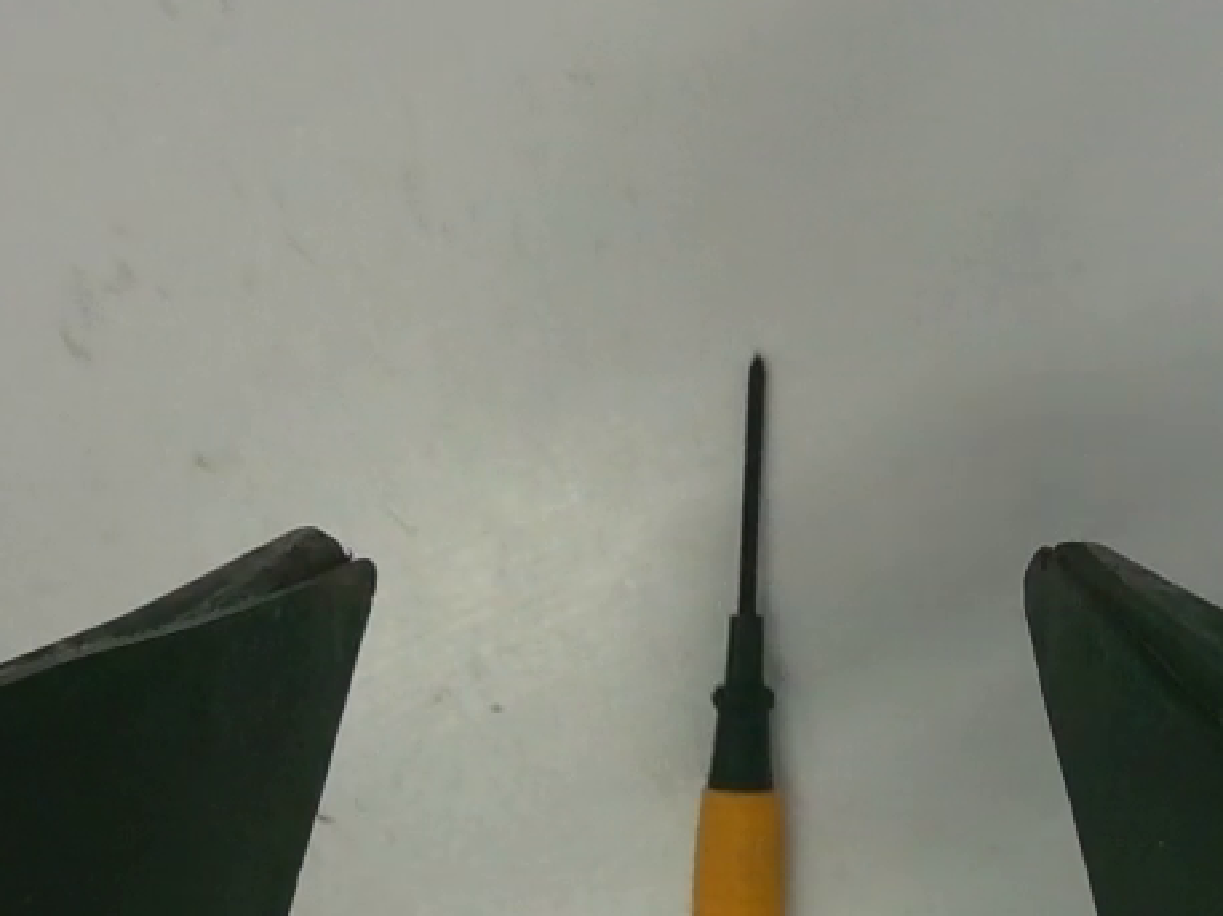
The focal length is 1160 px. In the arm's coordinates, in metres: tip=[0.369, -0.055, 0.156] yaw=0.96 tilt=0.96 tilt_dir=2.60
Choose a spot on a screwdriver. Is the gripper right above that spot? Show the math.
Screwdriver: at (741, 813)
Spot straight below the gripper: (755, 534)
Offset right in the picture: about -0.003 m
Offset up in the picture: about -0.066 m
Picture right, in the arm's axes = (cos(yaw), sin(yaw)) = (cos(0.96), sin(0.96)) = (0.574, 0.819)
Picture up, in the arm's axes = (-sin(yaw), cos(yaw)) = (-0.819, 0.574)
Move = offset right * picture right + offset up * picture up = -0.003 * (0.574, 0.819) + (-0.066) * (-0.819, 0.574) = (0.052, -0.040) m
New position = tip + move = (0.369, -0.055) + (0.052, -0.040) = (0.421, -0.095) m
Length of the move = sqrt(0.052^2 + (-0.040)^2) = 0.066 m
Lined up (within 0.02 m)? 0.066 >= 0.02, so no
